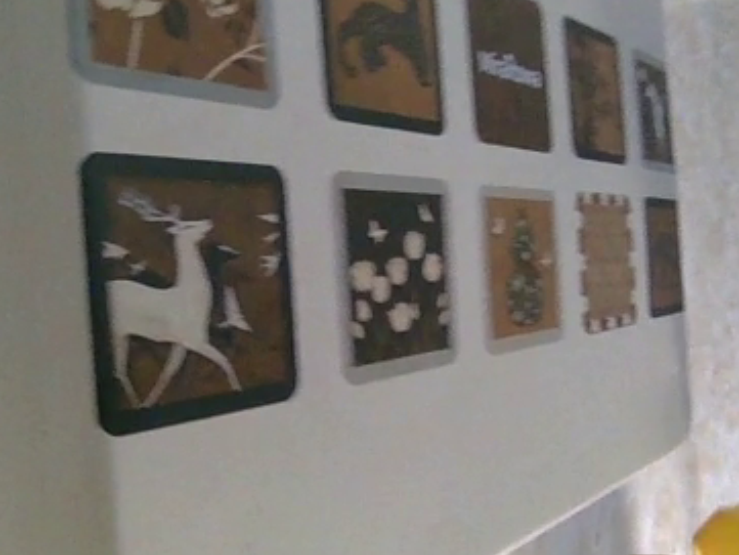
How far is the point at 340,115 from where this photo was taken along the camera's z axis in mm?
148

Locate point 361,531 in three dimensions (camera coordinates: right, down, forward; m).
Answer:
(-0.002, 0.046, 0.147)

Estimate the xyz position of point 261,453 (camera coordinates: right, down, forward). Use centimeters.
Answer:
(-1.7, 2.8, 12.8)

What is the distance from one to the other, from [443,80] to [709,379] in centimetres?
49.2

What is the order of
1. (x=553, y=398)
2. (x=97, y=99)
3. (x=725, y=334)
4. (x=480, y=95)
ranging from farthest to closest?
(x=725, y=334) → (x=553, y=398) → (x=480, y=95) → (x=97, y=99)

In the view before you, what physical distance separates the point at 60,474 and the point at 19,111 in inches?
2.09

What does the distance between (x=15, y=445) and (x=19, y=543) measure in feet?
0.053

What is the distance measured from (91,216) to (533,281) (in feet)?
0.408

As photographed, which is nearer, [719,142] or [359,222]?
[359,222]

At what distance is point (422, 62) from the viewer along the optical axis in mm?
170

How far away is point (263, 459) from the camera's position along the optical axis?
0.420ft

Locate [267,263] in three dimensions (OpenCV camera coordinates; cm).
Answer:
(-1.7, -0.2, 13.2)

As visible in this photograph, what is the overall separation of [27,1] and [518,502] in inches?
5.87

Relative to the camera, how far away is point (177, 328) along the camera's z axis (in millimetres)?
116

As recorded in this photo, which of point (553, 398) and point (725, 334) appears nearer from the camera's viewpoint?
point (553, 398)

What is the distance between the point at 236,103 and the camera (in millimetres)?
128

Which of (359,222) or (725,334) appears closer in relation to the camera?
(359,222)

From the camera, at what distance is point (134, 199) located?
0.367 feet

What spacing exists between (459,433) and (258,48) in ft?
0.295

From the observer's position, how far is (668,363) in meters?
0.277

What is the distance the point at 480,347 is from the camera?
18.2cm

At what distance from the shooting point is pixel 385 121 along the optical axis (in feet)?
0.522

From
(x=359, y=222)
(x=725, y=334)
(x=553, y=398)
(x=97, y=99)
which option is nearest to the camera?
(x=97, y=99)
